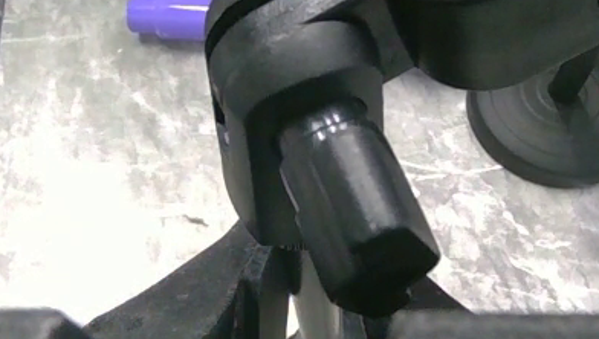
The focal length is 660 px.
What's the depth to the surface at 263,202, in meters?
about 0.083 meters

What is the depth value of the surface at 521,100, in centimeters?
about 40.0 centimeters

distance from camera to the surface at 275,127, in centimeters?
about 7.0 centimeters

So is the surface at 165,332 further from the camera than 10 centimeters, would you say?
no

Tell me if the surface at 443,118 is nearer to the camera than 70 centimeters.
yes

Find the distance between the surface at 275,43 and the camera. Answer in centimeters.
about 6.6 centimeters

